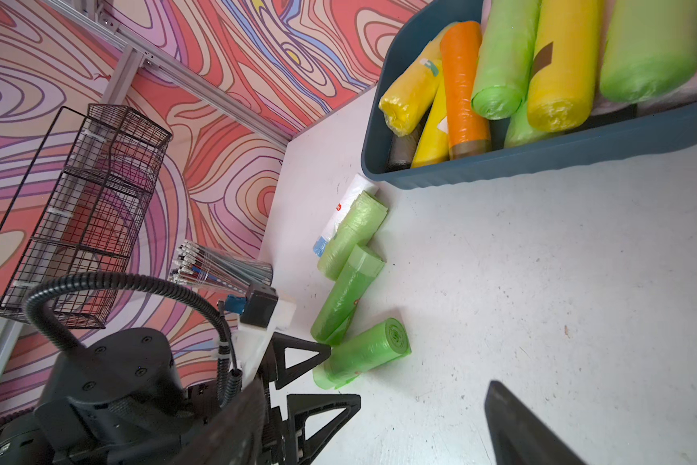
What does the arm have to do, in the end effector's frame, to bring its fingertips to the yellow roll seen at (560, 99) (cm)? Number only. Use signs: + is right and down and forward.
14.2, -8.6, 17.1
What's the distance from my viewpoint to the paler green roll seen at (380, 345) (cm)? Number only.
32.3
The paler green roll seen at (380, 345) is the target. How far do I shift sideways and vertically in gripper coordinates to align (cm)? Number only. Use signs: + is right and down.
0.6, 15.9
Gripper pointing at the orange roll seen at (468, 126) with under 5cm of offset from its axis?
Nope.
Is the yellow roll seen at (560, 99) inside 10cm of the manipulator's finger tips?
Nope.
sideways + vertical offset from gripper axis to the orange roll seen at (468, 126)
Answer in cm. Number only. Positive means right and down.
10.2, -6.0
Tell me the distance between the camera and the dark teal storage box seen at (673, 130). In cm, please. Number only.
17.7
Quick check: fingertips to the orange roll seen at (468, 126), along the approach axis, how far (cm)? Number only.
25.7
